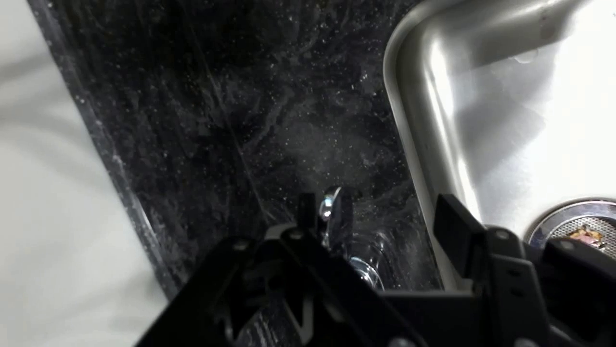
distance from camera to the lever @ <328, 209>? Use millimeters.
144

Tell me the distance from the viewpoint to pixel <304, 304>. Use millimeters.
105

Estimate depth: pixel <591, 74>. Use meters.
0.306

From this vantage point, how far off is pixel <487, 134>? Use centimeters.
33.3

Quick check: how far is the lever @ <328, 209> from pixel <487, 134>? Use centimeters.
25.2

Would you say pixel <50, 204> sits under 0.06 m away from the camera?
no

